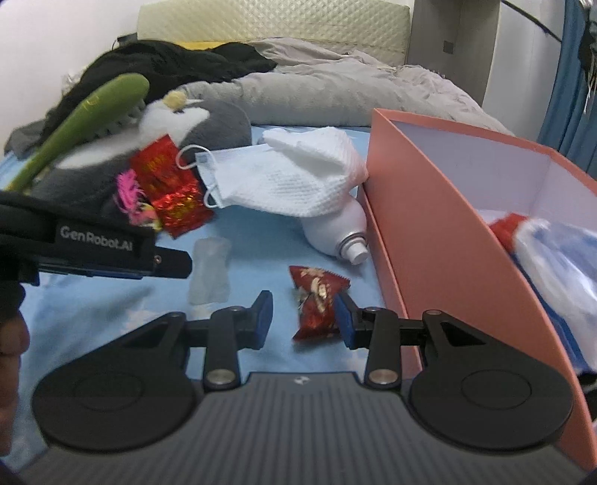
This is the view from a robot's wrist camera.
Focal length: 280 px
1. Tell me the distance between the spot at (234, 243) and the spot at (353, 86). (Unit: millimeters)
407 mm
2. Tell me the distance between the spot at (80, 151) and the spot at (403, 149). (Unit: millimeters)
322 mm
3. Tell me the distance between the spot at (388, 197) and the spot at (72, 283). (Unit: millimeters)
296 mm
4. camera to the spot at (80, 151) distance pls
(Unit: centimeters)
22.4 cm
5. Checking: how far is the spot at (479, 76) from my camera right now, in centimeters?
130.7 cm
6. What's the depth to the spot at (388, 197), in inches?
8.5 in
